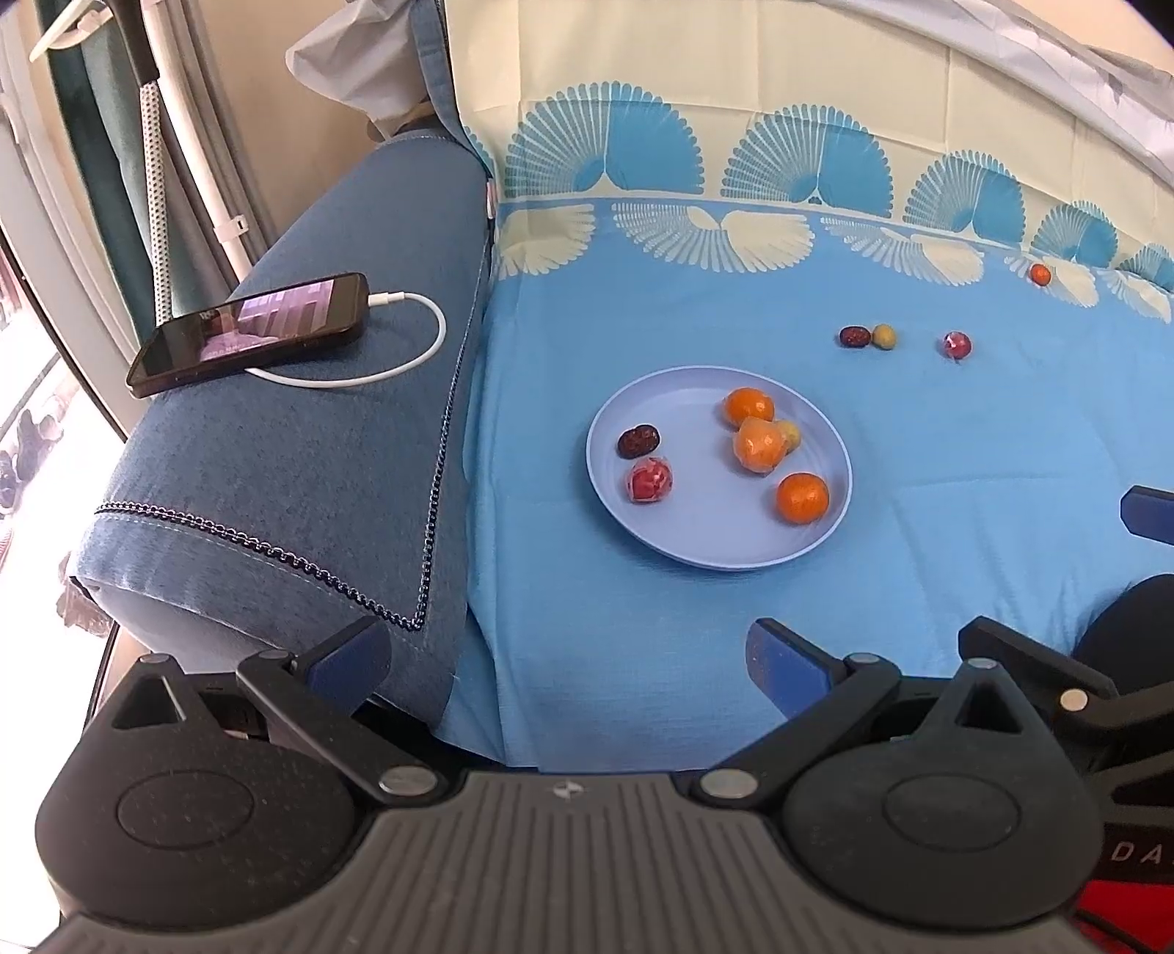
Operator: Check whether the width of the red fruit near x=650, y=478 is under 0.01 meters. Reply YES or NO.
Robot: NO.
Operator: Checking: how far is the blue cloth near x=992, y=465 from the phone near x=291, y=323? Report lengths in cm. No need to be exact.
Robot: 56 centimeters.
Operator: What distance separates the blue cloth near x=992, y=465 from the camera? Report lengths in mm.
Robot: 387 millimeters.
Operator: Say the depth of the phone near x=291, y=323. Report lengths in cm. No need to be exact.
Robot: 28 centimeters.
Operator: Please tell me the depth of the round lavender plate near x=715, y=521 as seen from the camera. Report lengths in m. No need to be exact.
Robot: 0.37 meters.
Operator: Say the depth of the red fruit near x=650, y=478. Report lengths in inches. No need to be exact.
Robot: 15 inches.
